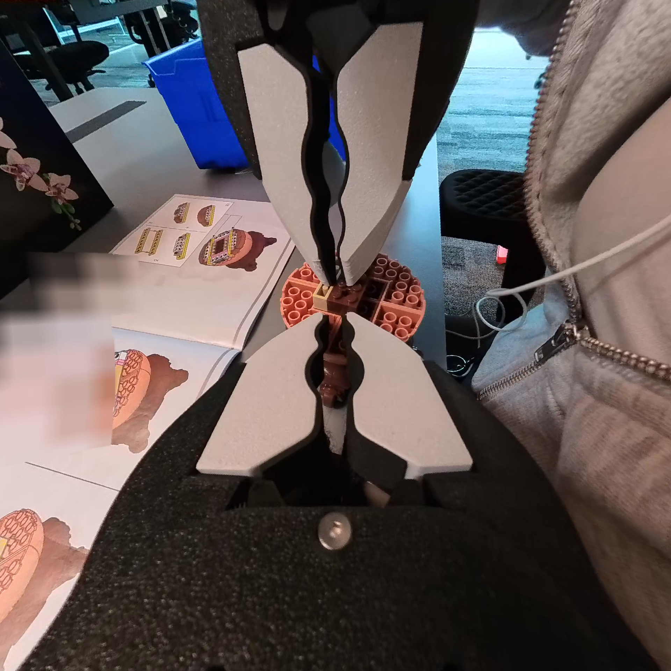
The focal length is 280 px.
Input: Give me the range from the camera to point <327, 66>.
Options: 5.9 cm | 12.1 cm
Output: 12.1 cm
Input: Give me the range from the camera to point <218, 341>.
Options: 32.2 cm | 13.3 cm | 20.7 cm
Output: 20.7 cm
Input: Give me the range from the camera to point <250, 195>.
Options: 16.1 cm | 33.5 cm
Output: 33.5 cm
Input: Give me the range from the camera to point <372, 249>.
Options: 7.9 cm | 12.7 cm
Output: 12.7 cm
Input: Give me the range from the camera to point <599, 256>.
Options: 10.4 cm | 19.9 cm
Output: 10.4 cm
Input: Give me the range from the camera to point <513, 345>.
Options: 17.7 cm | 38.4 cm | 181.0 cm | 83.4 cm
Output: 17.7 cm
